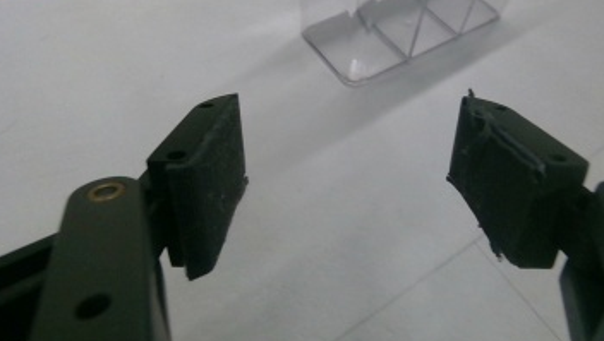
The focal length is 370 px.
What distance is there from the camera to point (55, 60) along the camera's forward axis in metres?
0.227

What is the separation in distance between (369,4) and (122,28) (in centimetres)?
16.2

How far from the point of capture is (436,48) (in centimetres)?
22.5

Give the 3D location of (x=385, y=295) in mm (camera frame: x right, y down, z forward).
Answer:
(34, 52, 153)

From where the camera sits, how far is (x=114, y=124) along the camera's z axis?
0.660ft

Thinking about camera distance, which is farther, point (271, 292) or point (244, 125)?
point (244, 125)

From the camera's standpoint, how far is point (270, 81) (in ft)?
0.705

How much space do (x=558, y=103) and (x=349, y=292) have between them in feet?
0.526

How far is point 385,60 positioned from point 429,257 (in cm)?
11.6

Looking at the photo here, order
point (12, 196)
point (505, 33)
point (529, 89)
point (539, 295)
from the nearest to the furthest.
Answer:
point (539, 295) → point (12, 196) → point (529, 89) → point (505, 33)

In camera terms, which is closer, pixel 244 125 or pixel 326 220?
pixel 326 220

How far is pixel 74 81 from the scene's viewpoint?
218 millimetres

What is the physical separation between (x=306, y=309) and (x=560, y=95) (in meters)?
0.185

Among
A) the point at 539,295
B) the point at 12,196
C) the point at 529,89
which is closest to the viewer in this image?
the point at 539,295

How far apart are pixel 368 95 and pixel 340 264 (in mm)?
98

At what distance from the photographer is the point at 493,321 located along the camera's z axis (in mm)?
147

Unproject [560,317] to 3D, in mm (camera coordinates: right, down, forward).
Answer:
(105, 60, 146)

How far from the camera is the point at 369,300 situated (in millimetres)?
152

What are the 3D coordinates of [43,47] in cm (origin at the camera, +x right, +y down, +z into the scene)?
(-15.7, -7.5, 23.3)

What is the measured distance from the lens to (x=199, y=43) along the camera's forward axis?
232 mm

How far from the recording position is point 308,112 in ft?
0.664

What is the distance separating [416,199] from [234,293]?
0.091 meters
